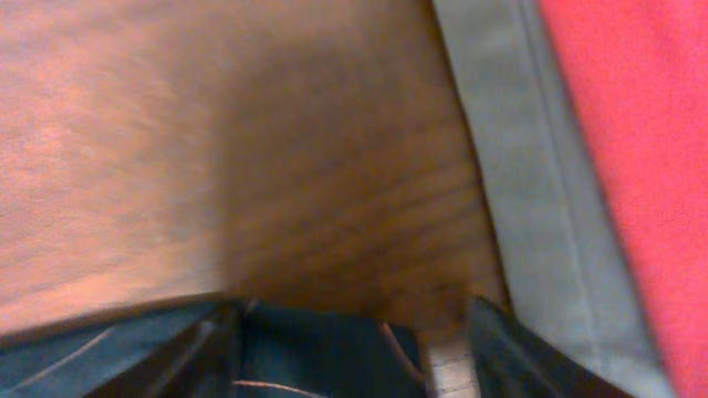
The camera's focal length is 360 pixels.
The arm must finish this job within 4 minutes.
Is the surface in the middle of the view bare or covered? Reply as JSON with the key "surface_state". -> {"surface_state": "bare"}
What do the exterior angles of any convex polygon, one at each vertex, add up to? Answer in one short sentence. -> They add up to 360 degrees.
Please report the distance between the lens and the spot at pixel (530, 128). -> About 3.7 inches
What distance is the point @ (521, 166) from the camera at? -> About 3.7 inches
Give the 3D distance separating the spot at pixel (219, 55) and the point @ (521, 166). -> About 3.4 inches
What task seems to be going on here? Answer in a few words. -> probably handling cloth items
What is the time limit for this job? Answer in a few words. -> 4 minutes
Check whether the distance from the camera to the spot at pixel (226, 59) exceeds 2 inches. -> Yes
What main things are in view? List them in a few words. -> wooden surface, red item with grey border, dark item with orange lines
